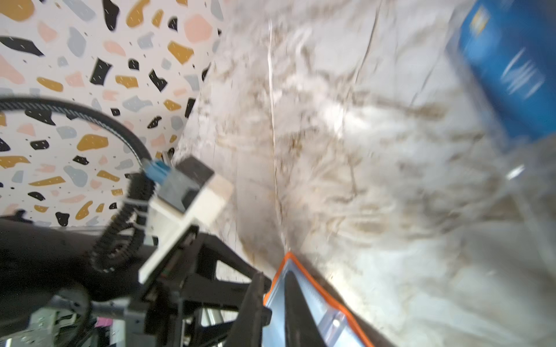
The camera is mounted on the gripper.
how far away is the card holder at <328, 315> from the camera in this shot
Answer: 179 millimetres
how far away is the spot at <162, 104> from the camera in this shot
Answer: 499 millimetres
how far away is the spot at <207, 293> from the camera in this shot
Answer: 151 millimetres
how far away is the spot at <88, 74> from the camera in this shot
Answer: 402 millimetres
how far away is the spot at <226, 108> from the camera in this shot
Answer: 361 millimetres
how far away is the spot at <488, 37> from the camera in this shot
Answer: 116 millimetres
